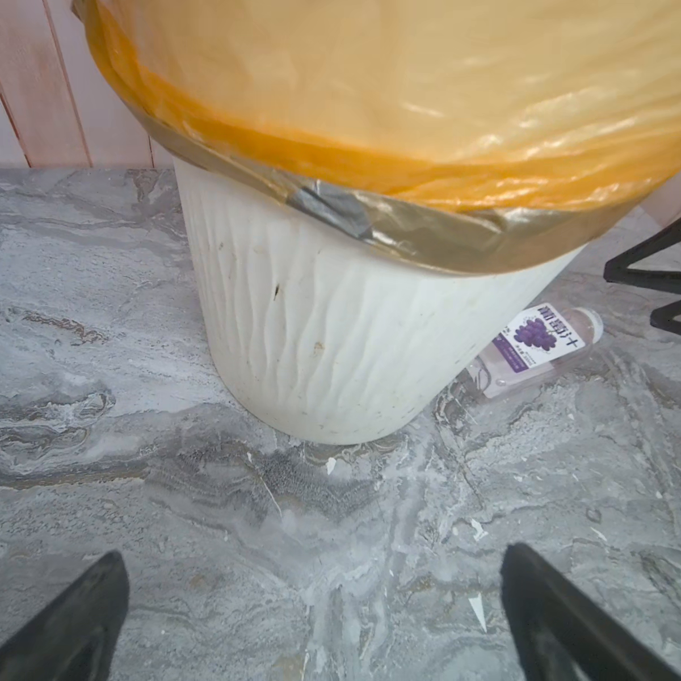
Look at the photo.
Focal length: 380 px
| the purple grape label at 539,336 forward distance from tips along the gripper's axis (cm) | 25.6 |
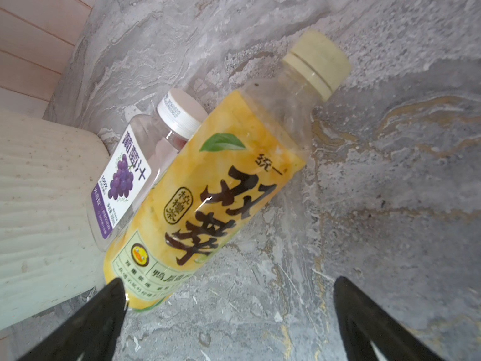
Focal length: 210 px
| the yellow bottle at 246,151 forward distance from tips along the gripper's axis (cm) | 2.9 |
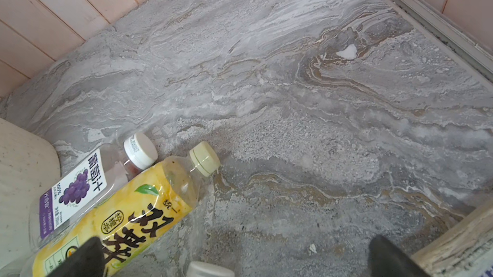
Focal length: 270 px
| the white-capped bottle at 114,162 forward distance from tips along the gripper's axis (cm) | 17.7 |
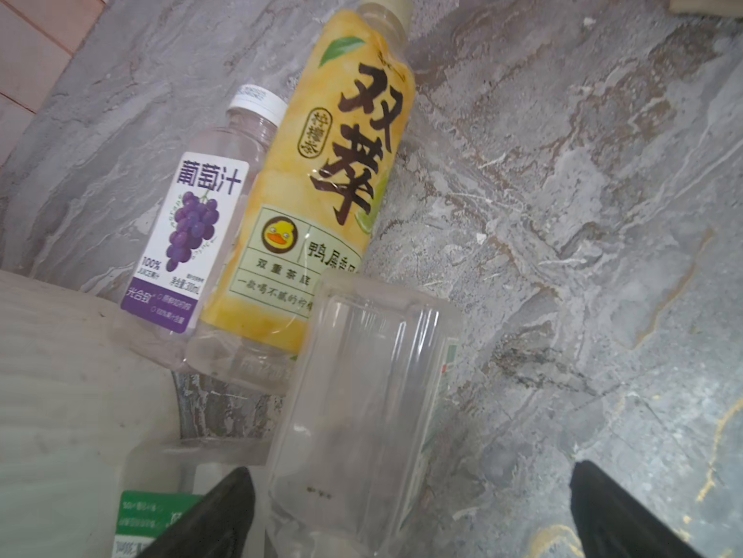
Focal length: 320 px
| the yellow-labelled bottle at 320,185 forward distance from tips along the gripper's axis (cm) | 9.1 |
